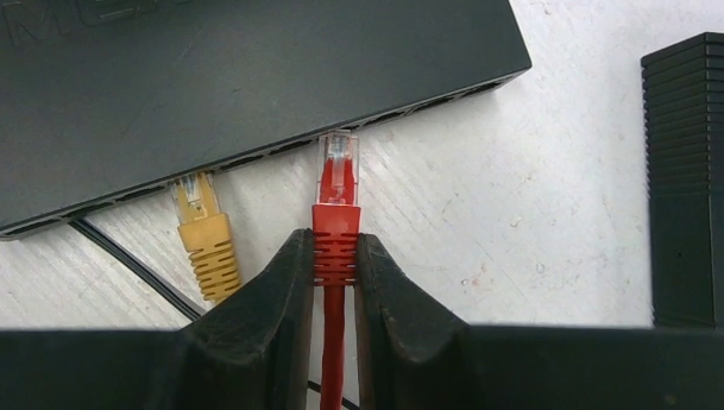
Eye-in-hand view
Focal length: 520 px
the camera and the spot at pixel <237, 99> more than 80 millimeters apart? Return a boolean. true
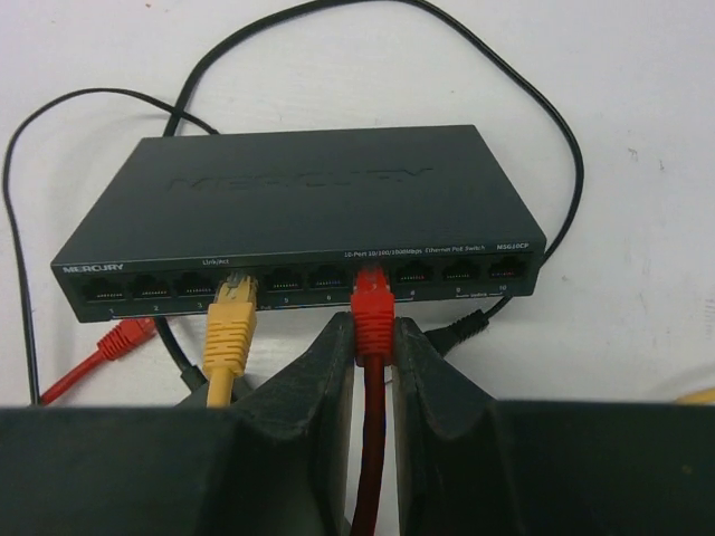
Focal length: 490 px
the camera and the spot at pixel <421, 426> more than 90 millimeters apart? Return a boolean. false
